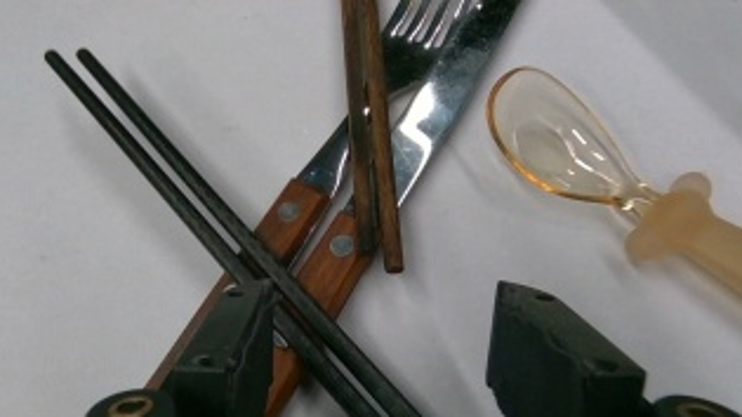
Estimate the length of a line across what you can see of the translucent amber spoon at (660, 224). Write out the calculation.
Physical span ~ 2.6 cm
Edge pixels: (638, 259), (693, 175)
Span in the image = sqrt((693 - 638)**2 + (259 - 175)**2) = 100 px
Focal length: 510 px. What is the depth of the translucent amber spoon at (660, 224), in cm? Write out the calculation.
Distance from the camera = focal length * physical span / span in the image = 510 * 2.6 / 100 = 13.3 cm
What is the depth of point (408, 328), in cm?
12.9
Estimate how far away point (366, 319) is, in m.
0.131
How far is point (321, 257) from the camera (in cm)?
12.8
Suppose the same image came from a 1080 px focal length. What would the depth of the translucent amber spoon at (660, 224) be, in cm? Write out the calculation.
Distance from the camera = focal length * physical span / span in the image = 1080 * 2.6 / 100 = 28.1 cm
